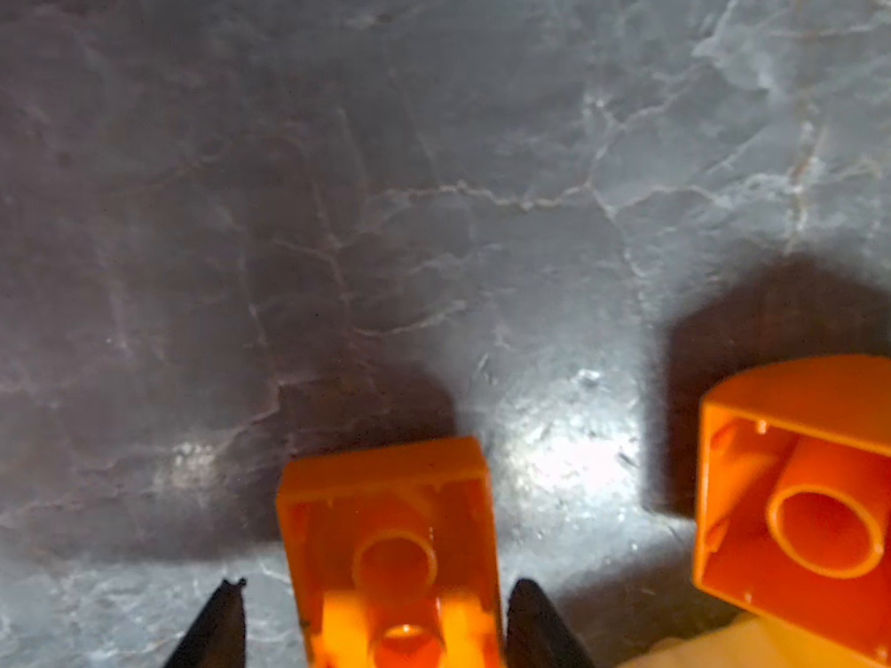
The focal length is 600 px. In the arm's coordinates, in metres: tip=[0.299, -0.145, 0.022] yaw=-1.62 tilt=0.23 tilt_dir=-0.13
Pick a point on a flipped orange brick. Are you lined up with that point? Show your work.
Flipped orange brick: at (403, 630)
Spot straight below the gripper: (376, 612)
Offset right in the picture ≈ 0.004 m
Offset up in the picture ≈ 0.003 m
Picture right, in the arm's axes = (cos(yaw), sin(yaw)) = (cos(-1.62), sin(-1.62)) = (-0.049, -0.999)
Picture up, in the arm's axes = (-sin(yaw), cos(yaw)) = (0.999, -0.049)
Move = offset right × picture right + offset up × picture up = 0.004 × (-0.049, -0.999) + 0.003 × (0.999, -0.049) = (0.003, -0.004) m
Goal = tip + move = (0.299, -0.145) + (0.003, -0.004) = (0.302, -0.149) m
Length of the move = √(0.003² + (-0.004)²) = 0.005 m
Lined up (within 0.02 m)? 0.005 < 0.02, so yes
